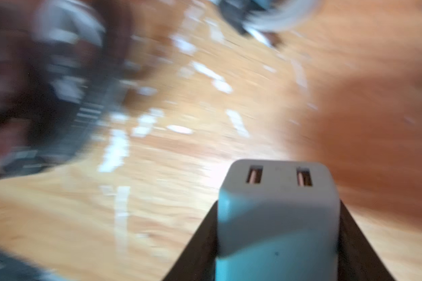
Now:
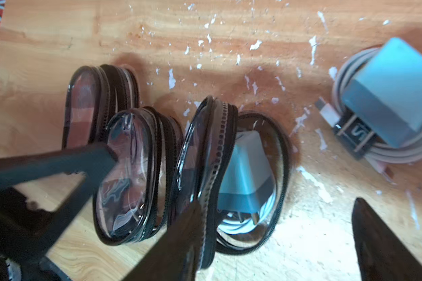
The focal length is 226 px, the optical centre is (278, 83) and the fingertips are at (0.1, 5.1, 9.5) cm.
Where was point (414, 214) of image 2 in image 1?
[300, 81]
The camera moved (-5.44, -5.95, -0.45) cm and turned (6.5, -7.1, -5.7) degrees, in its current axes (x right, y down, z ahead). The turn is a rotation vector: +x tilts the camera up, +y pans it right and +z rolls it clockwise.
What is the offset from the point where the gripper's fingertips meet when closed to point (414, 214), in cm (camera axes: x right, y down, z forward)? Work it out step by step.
In image 1: (300, 81)
Lens distortion: small, but non-square pixels can throw off triangulation
Depth by eye: about 14.0 cm
Right of the camera: about 8.4 cm
Down from the camera: about 7.6 cm
From the fingertips = (right, down, depth) - fingertips = (8.4, 7.6, 14.0) - (0.1, 5.1, 9.5) = (8.3, 2.5, 4.5) cm
Would the fingertips close on that exact spot? no
